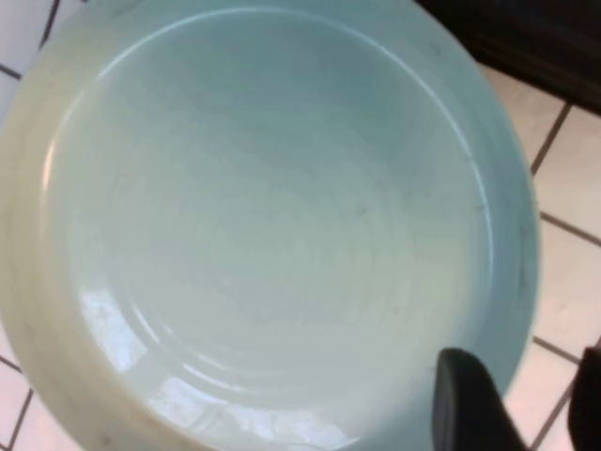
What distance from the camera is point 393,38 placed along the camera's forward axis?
201 millimetres

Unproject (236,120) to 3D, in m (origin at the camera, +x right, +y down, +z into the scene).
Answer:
(-0.023, -0.044, 0.225)

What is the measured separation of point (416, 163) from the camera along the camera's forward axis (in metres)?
0.21

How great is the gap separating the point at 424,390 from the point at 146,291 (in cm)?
12.4

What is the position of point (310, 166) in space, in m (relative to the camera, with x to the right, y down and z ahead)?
(0.007, -0.026, 0.222)

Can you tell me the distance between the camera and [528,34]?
0.20 metres

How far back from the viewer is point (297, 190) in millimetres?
225

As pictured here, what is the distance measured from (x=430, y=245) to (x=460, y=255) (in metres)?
0.01

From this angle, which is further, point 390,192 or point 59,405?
point 59,405

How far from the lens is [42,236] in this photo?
25.1 cm

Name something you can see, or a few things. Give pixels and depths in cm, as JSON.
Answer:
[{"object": "plate", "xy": [273, 216], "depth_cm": 22.8}]

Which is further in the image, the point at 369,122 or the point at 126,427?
the point at 126,427

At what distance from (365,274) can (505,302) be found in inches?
2.04

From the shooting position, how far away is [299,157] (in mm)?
222

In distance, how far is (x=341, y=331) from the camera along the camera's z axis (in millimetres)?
230

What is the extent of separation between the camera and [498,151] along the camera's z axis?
0.652ft

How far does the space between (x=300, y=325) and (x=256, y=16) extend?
122 millimetres
